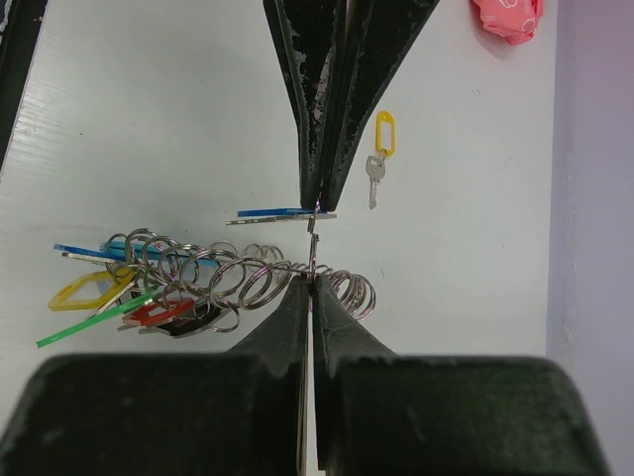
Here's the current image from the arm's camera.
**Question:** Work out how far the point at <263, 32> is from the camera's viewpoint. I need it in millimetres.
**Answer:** 313mm

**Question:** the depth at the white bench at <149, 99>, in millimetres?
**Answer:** 257mm

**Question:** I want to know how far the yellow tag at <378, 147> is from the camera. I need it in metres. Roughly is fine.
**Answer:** 0.39m

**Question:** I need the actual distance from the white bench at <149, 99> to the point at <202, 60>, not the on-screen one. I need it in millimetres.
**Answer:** 53mm

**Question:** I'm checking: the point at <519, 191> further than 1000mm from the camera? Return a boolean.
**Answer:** false

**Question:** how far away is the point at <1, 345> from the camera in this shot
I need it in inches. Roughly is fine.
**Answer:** 8in

